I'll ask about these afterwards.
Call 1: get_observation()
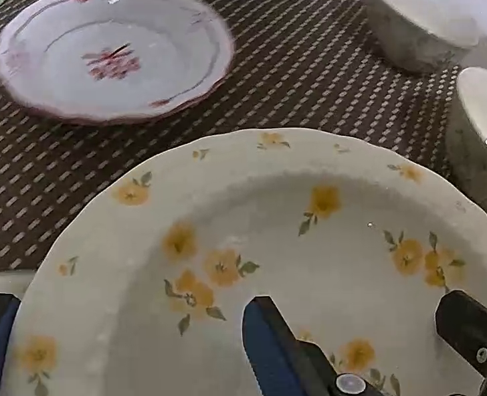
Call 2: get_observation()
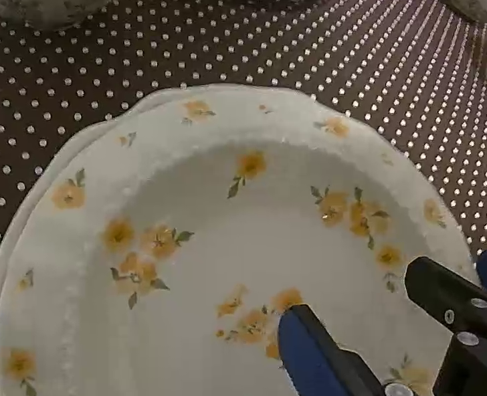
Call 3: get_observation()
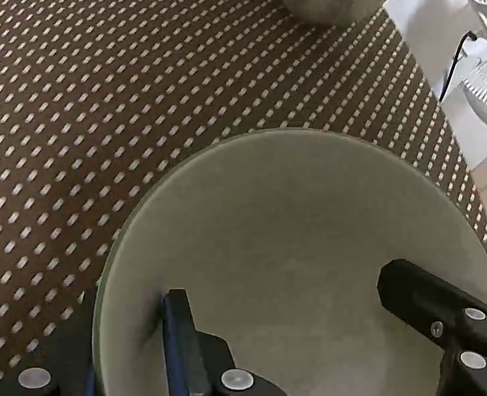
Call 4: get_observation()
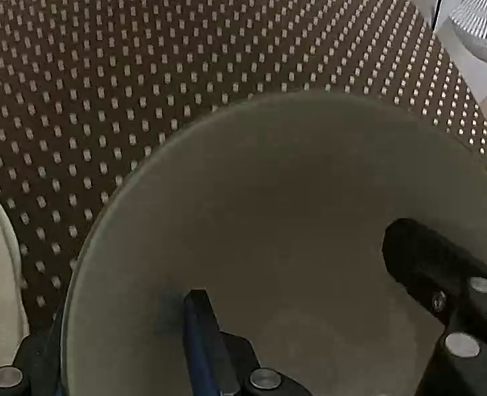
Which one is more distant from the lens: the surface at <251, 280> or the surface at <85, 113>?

The surface at <85, 113>

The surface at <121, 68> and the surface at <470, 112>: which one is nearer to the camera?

The surface at <121, 68>

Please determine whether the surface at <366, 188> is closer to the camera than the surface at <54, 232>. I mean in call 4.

Yes

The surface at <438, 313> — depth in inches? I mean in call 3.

4.5 in

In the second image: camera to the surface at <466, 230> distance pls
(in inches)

9.6 in

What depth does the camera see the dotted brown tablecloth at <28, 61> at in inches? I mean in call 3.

9.3 in

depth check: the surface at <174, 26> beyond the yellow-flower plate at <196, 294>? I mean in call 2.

Yes

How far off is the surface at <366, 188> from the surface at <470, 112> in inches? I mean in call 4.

9.7 in

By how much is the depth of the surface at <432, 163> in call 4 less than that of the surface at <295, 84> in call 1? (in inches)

8.4 in

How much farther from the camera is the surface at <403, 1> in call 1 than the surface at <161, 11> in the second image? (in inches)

4.9 in

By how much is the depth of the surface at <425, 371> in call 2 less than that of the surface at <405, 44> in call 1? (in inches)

6.7 in

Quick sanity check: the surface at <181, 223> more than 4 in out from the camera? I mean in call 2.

Yes

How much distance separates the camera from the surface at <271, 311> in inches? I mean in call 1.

4.3 in

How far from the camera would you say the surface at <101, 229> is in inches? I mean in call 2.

5.3 in

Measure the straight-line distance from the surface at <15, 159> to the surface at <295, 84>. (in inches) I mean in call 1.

8.7 in

